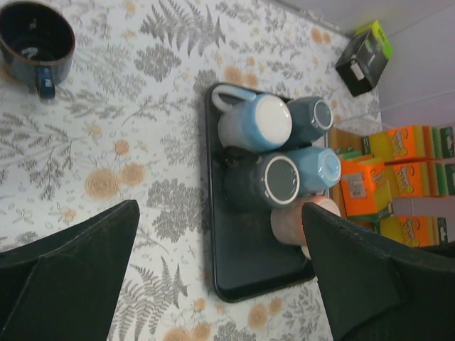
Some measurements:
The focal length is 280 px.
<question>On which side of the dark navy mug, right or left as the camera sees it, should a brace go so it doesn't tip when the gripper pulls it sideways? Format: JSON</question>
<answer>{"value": "right"}</answer>
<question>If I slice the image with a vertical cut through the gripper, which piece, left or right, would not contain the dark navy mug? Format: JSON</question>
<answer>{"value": "right"}</answer>
